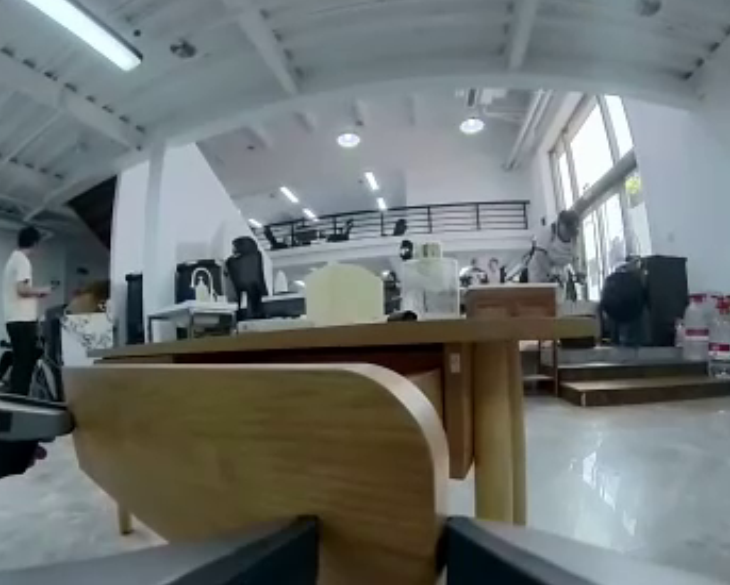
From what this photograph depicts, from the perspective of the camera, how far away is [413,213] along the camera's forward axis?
7.671 meters

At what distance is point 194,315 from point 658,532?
2.820 meters

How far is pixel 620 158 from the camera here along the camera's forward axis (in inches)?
163.50

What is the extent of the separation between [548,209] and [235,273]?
6.642 metres

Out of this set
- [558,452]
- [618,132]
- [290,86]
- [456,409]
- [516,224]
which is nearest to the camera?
[456,409]

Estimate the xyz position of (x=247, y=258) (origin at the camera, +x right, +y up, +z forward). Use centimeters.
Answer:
(-110.3, 34.2, 299.8)

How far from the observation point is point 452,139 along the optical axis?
7.353m

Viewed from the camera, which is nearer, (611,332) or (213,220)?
(611,332)

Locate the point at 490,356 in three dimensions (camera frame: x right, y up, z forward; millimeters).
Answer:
(111, -54, 266)

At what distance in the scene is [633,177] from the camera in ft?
13.296

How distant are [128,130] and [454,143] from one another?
6531mm

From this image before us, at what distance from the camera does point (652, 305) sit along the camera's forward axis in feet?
7.748

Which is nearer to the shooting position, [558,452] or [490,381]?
[490,381]

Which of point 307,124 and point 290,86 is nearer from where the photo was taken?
point 290,86

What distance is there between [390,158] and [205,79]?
5.318 m

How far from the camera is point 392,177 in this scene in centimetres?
752.3

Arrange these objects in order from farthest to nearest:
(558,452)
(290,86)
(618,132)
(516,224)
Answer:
(516,224) → (618,132) → (290,86) → (558,452)

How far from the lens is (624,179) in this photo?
4.253 m

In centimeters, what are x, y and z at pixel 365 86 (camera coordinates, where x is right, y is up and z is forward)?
(-1.1, 184.6, 272.1)

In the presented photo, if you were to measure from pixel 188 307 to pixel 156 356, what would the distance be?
217.4 centimetres

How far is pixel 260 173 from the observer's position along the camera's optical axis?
7796 millimetres

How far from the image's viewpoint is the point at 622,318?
242.9cm

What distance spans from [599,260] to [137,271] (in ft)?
23.284
